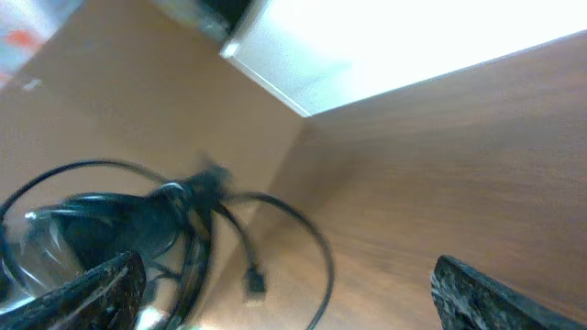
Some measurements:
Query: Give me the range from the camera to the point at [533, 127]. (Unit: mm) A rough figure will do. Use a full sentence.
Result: The camera is separated from the point at [533, 127] by 407 millimetres.
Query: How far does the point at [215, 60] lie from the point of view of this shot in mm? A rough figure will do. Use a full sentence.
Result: The point at [215, 60] appears at a camera distance of 1034 millimetres.
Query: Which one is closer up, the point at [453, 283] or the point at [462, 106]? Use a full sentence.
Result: From the camera's viewpoint, the closer of the point at [453, 283] and the point at [462, 106] is the point at [453, 283].
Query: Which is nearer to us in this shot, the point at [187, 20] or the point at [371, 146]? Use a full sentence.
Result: Out of the point at [187, 20] and the point at [371, 146], closest to the camera is the point at [371, 146].
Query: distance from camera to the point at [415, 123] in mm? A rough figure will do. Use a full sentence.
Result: The depth at the point at [415, 123] is 619 millimetres.
